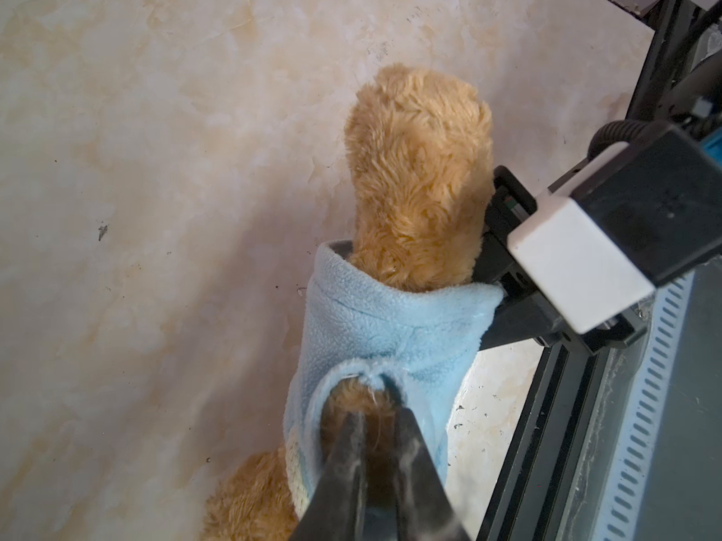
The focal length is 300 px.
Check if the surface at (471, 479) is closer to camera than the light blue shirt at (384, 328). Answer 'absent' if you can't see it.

no

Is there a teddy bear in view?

yes

